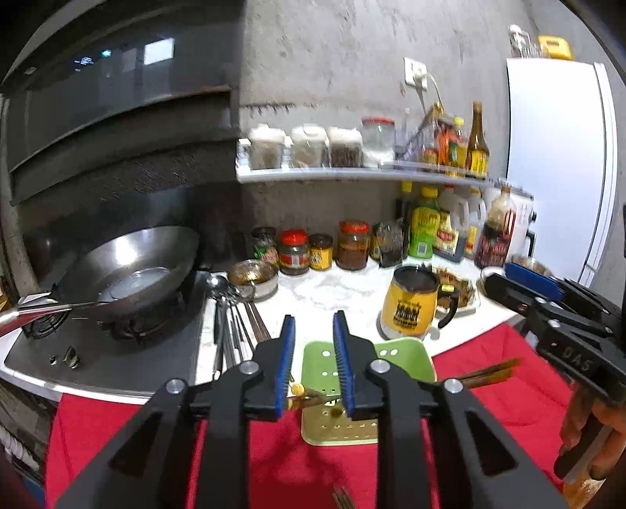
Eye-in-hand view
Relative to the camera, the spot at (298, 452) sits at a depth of 245 millimeters.
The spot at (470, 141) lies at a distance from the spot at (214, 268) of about 896 millimeters.
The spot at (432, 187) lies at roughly 664 millimeters from the camera.
